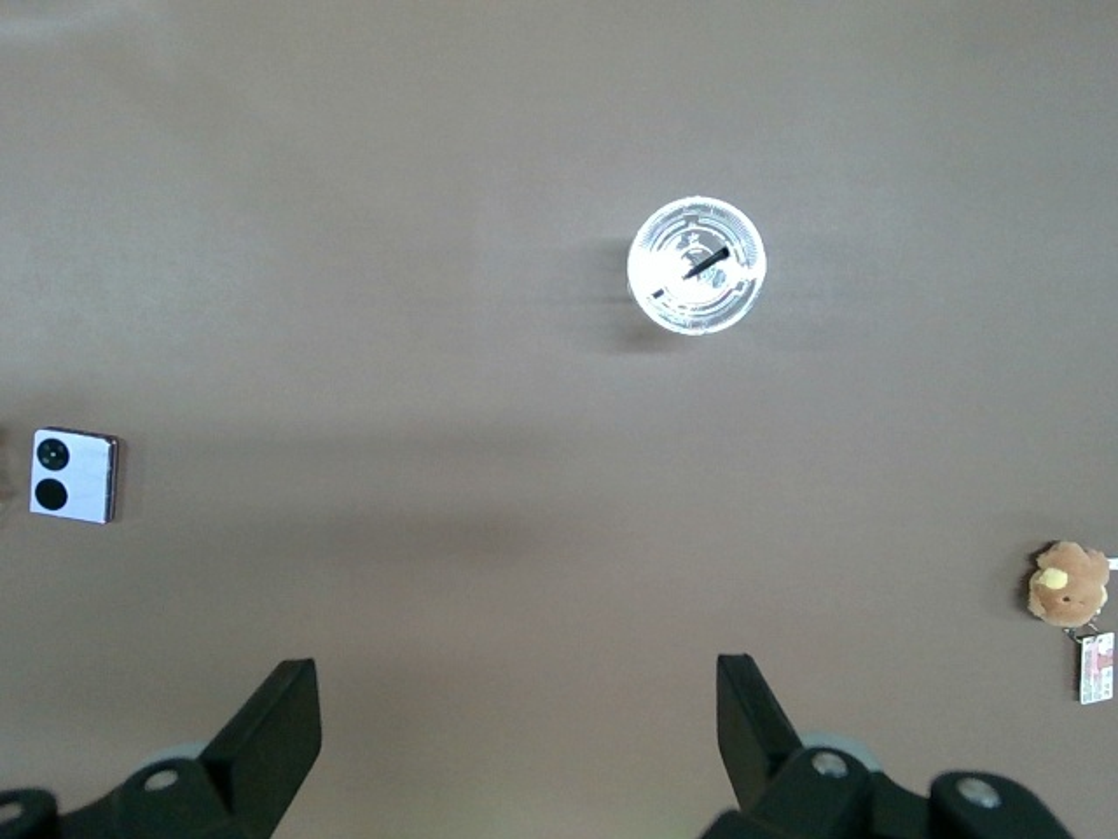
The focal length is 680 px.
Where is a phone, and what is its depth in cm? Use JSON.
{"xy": [72, 478], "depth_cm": 65.1}
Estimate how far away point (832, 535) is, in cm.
64.6
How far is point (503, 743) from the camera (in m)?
0.688
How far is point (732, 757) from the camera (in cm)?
13.6
